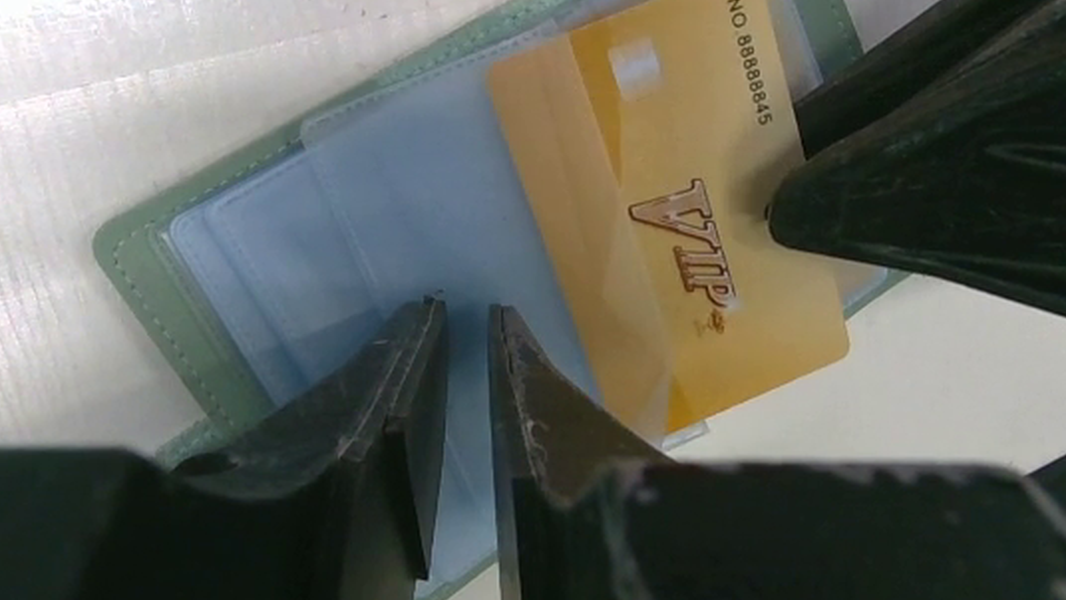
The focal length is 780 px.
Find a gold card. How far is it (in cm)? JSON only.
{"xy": [647, 122], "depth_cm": 14.7}
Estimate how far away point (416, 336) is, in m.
0.12
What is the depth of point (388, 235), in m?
0.15
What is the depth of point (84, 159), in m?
0.13
